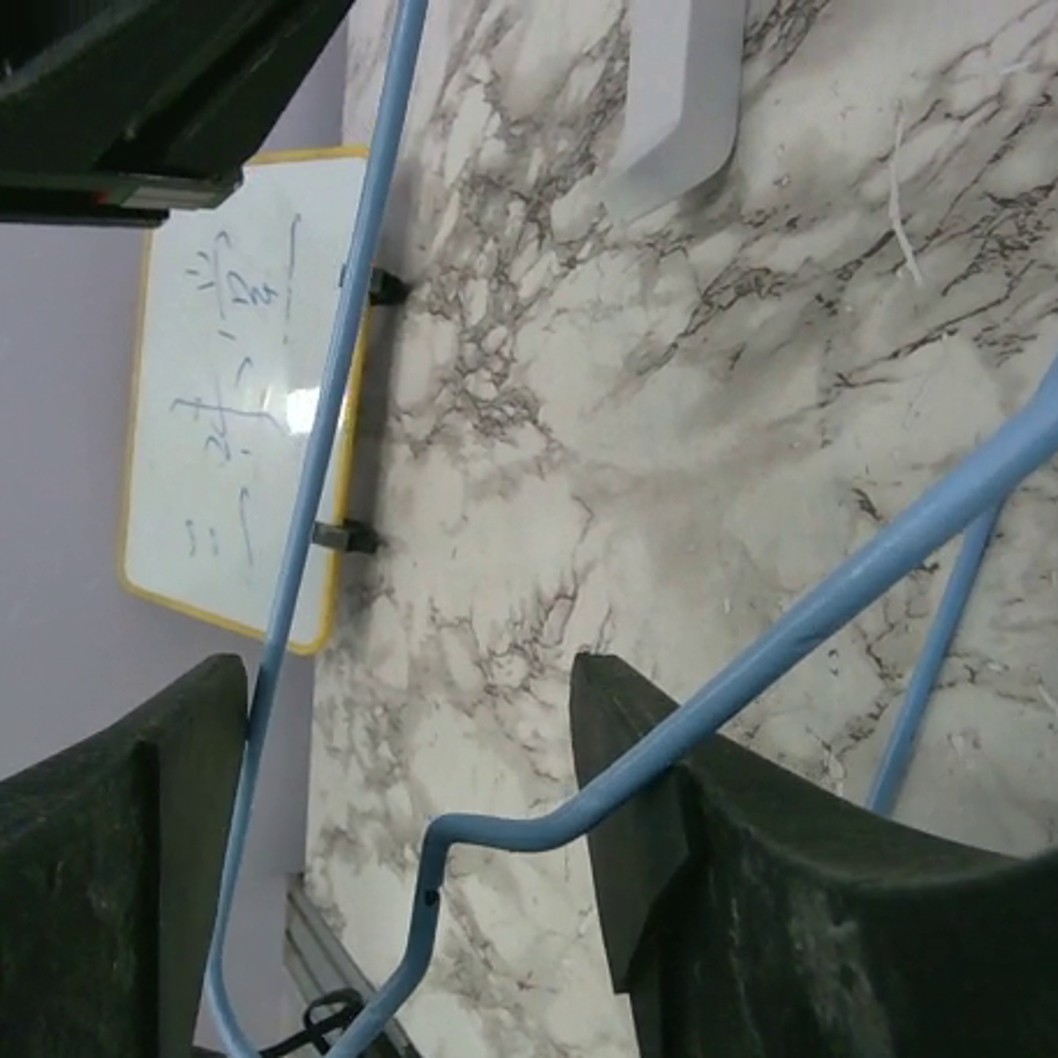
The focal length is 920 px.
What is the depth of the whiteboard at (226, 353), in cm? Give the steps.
Physical span ~ 29.5 cm
Edges: (176, 608), (265, 163)
Span in pixels = sqrt((265 - 176)**2 + (608 - 163)**2) = 454 px
Depth = focal length * physical span / span in pixels = 920 * 29.5 / 454 = 59.8 cm
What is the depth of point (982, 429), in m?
0.18
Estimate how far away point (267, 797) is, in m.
0.71
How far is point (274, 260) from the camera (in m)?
0.56
